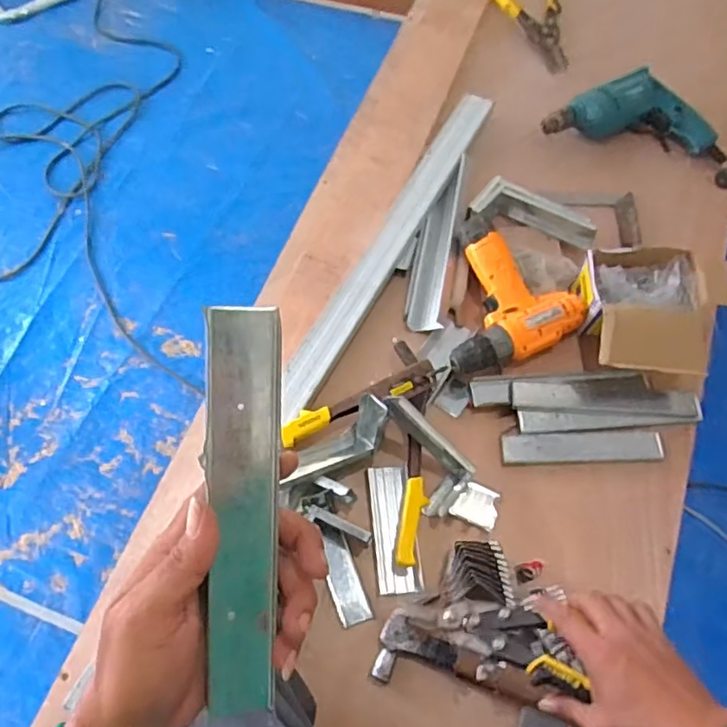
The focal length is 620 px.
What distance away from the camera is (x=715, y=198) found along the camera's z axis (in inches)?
38.48

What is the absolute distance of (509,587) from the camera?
648 millimetres

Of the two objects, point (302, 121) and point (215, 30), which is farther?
point (215, 30)

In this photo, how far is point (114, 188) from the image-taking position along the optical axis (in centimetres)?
189.0

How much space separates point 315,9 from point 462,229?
5.941ft

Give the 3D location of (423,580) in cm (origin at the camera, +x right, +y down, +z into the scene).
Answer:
(6.8, 24.8, 69.1)

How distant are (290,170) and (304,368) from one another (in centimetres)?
123.4

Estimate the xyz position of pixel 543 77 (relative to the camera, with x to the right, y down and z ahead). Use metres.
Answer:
(0.303, -0.483, 1.093)

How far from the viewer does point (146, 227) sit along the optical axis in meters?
1.831

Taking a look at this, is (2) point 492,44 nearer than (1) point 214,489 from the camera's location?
No

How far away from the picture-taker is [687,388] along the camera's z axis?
79.7 centimetres

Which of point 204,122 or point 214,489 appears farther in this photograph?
point 204,122

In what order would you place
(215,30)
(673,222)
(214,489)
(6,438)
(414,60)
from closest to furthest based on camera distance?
(214,489), (673,222), (414,60), (6,438), (215,30)

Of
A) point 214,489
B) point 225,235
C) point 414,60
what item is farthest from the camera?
point 225,235

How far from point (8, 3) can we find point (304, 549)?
2659 millimetres

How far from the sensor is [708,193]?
985mm

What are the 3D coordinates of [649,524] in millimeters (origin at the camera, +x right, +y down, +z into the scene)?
(341, 193, 740)

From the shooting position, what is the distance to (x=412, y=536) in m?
0.693

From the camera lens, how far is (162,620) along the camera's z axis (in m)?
0.279

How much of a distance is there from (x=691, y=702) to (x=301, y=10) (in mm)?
2449

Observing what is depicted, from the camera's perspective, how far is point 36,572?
53.62 inches

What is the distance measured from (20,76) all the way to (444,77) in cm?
171.9

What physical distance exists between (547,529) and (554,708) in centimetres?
22.4
